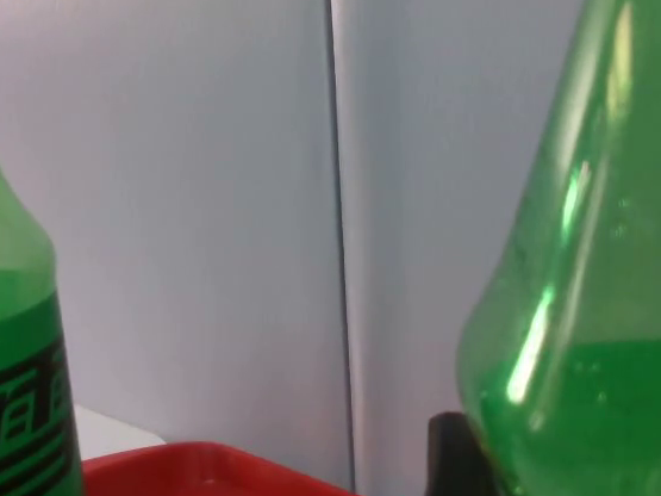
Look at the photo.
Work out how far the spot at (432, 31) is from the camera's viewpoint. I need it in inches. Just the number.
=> 10
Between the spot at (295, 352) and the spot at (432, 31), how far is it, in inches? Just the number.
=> 6
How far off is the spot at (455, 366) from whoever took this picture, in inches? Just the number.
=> 11
